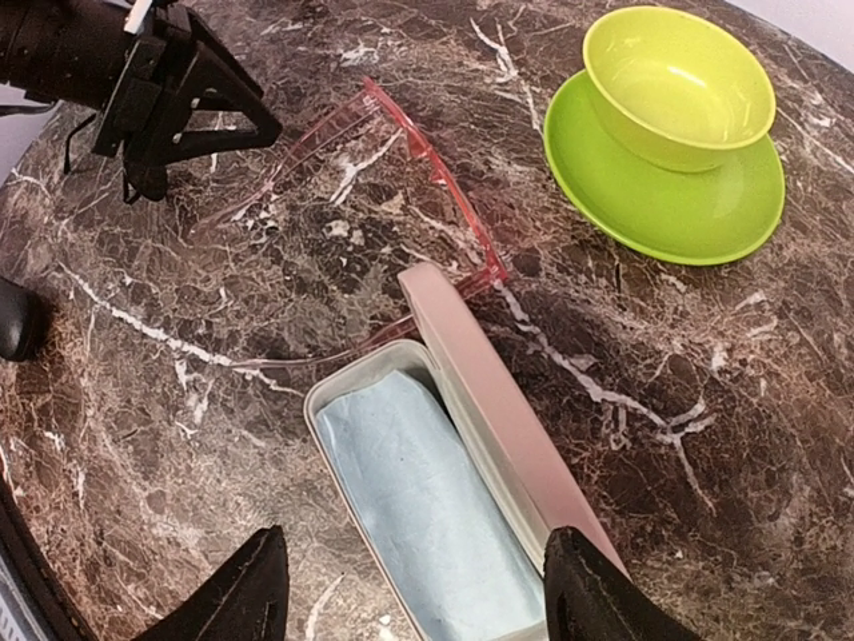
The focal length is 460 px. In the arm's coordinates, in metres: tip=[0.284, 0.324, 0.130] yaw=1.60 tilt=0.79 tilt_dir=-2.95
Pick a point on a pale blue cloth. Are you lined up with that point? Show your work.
Pale blue cloth: at (463, 574)
Spot straight below the gripper: (459, 512)
Error right in the image ≈ 0.002 m
Error up in the image ≈ -0.031 m
Image right, in the arm's axes = (cos(yaw), sin(yaw)) = (cos(1.60), sin(1.60)) = (-0.029, 1.000)
Image up, in the arm's axes = (-sin(yaw), cos(yaw)) = (-1.000, -0.029)
Move = error right * image right + error up * image up = 0.002 * (-0.029, 1.000) + (-0.031) * (-1.000, -0.029) = (0.031, 0.003) m
New position = tip + move = (0.284, 0.324) + (0.031, 0.003) = (0.315, 0.327) m
Length of the move = sqrt(0.031^2 + 0.003^2) = 0.031 m
Lined up (within 0.02 m)? 0.031 >= 0.02, so no
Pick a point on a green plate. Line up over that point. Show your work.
Green plate: at (713, 217)
Spot straight below the gripper: (459, 512)
Error right in the image ≈ 0.149 m
Error up in the image ≈ 0.143 m
Image right, in the arm's axes = (cos(yaw), sin(yaw)) = (cos(1.60), sin(1.60)) = (-0.029, 1.000)
Image up, in the arm's axes = (-sin(yaw), cos(yaw)) = (-1.000, -0.029)
Move = error right * image right + error up * image up = 0.149 * (-0.029, 1.000) + 0.143 * (-1.000, -0.029) = (-0.147, 0.145) m
New position = tip + move = (0.284, 0.324) + (-0.147, 0.145) = (0.137, 0.469) m
Length of the move = sqrt((-0.147)^2 + 0.145^2) = 0.206 m
Lined up before the move (within 0.02 m)? 0.206 >= 0.02, so no
